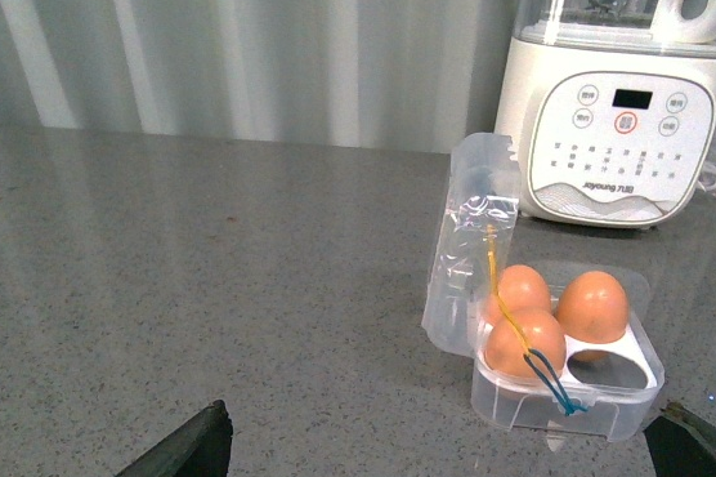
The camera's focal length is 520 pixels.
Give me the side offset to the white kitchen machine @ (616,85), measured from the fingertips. Right by 0.186m.
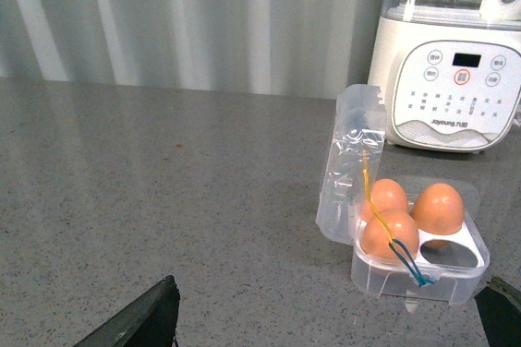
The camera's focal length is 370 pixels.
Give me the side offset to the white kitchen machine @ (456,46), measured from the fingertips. Right by 0.187m.
